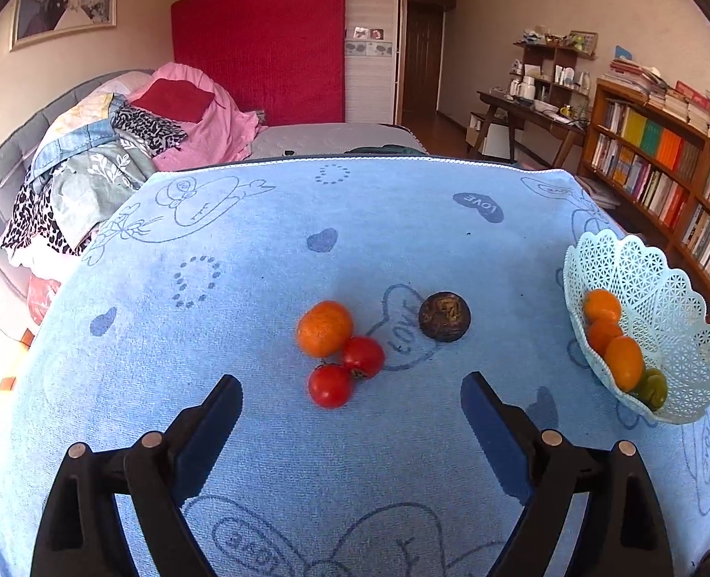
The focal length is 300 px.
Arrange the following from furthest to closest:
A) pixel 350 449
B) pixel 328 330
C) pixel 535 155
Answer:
pixel 535 155 > pixel 328 330 > pixel 350 449

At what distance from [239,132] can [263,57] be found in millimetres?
1329

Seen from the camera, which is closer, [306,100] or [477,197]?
[477,197]

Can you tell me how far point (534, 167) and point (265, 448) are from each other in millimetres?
2590

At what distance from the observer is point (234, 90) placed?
231.6 centimetres

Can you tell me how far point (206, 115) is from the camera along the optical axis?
4.223ft

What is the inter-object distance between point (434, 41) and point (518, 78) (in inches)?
130.78

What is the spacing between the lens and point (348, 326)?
0.641 feet

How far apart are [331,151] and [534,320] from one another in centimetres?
146.8

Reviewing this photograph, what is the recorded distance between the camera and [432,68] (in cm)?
407.4

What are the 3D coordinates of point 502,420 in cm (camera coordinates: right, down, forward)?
(4.5, 4.0, 7.7)

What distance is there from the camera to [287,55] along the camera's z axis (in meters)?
2.151

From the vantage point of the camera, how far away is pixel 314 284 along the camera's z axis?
255 mm

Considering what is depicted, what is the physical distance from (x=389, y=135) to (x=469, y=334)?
72.16 inches

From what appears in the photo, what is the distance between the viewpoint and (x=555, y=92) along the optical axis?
147.0 cm

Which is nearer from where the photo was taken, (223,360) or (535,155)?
(223,360)

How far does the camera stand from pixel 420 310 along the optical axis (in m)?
0.223

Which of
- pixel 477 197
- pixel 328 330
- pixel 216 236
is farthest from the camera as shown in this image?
pixel 477 197

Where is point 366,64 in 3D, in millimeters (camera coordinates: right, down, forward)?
(127, -2364, 2519)

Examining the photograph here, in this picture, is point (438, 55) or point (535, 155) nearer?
point (535, 155)

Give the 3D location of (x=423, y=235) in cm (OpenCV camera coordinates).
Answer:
(7.2, -5.6, 30.9)

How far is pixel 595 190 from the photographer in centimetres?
122.6

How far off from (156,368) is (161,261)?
5.13 inches
